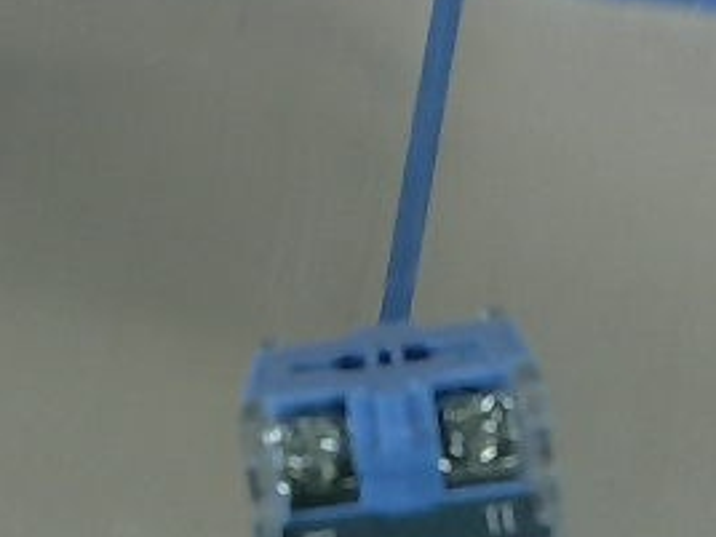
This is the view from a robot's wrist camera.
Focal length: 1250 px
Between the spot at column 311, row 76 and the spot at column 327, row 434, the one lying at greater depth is the spot at column 311, row 76.
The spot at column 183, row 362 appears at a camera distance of 377 mm.
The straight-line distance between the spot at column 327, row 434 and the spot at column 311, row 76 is 271 mm.
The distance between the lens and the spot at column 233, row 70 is 389 mm.
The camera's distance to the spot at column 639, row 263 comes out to 383 mm.
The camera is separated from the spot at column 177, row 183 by 384 mm.
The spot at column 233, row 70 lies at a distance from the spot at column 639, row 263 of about 138 mm.
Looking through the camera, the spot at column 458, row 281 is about 382 mm away.
